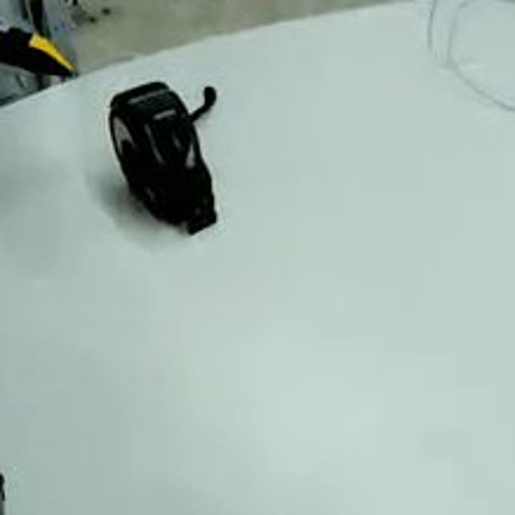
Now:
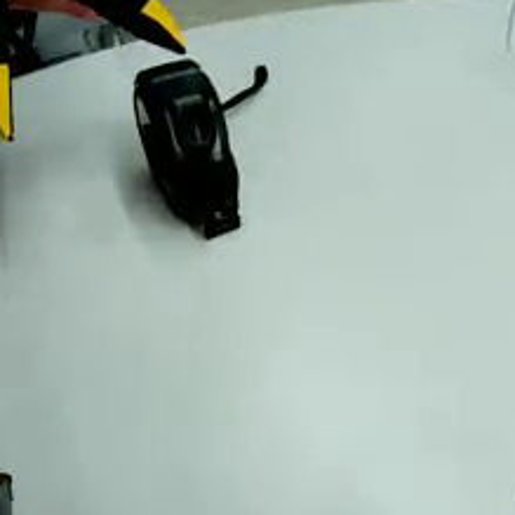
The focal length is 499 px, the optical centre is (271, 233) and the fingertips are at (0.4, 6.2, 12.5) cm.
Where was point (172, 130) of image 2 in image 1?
[153, 142]
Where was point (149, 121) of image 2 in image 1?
[129, 136]
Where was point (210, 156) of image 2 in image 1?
[185, 163]
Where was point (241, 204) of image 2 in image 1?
[216, 201]
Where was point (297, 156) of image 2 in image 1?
[253, 164]
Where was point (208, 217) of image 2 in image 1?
[189, 215]
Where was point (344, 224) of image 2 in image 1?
[305, 212]
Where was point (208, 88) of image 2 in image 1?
[179, 104]
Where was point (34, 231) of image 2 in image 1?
[30, 244]
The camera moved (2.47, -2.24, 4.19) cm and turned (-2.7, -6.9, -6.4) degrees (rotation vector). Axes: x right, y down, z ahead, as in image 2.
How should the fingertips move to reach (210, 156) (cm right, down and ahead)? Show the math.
In image 1: (185, 163)
Lens distortion: small
Without the rotation = (185, 163) rotated by (2.7, 6.9, 6.4) degrees = (255, 134)
Shift in x = 255 - 210 = 45 px
Pixels from centre = 255 - 271 = -16 px
Depth = (focal length × move right - pixels from centre × move ahead) / shift = (499 × 2.47 - (-16) × 4.19) / 45 = (1232.53 - (-67.04)) / 45 = 1299.57 / 45 = 28.9 cm
Right of the camera = (x - centre x) × depth / focal length = (210 - 271) × 28.9 / 499 = -3.5 cm
Down from the camera = (y - centre y) × depth / focal length = (156 - 233) × 28.9 / 499 = -4.5 cm
Offset = (right, down, depth) - fingertips = (-3.5, -4.5, 28.9) - (0.4, 6.2, 12.5) = (-3.9, -10.7, 16.4) cm
If I closed now, would that point be between the fingertips? no
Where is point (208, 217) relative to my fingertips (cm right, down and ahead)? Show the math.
In image 1: (189, 215)
Lens distortion: small
Without the rotation = (189, 215) rotated by (2.7, 6.9, 6.4) degrees = (253, 186)
Shift in x = 253 - 208 = 45 px
Pixels from centre = 253 - 271 = -18 px
Depth = (focal length × move right - pixels from centre × move ahead) / shift = (499 × 2.47 - (-18) × 4.19) / 45 = (1232.53 - (-75.42)) / 45 = 1307.95 / 45 = 29.1 cm
Right of the camera = (x - centre x) × depth / focal length = (208 - 271) × 29.1 / 499 = -3.7 cm
Down from the camera = (y - centre y) × depth / focal length = (217 - 233) × 29.1 / 499 = -0.9 cm
Offset = (right, down, depth) - fingertips = (-3.7, -0.9, 29.1) - (0.4, 6.2, 12.5) = (-4.1, -7.1, 16.6) cm
If I closed now, would that point be between the fingertips? no
